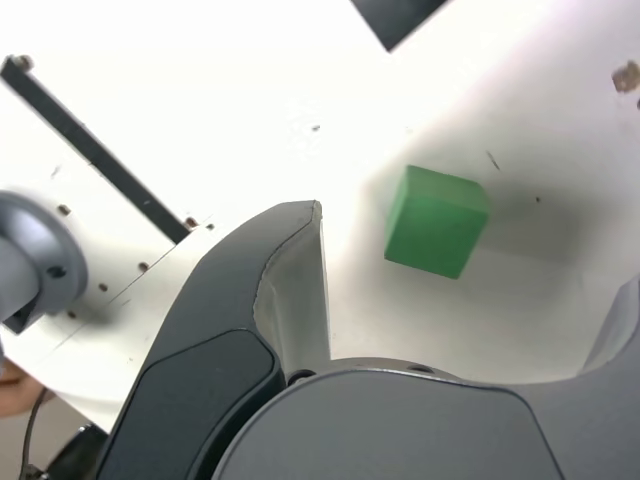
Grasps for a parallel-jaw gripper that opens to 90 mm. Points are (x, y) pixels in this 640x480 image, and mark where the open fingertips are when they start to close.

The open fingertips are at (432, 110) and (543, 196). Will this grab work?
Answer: No

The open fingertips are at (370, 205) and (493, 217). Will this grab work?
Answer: Yes

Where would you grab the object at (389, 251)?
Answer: [[375, 197], [487, 226]]

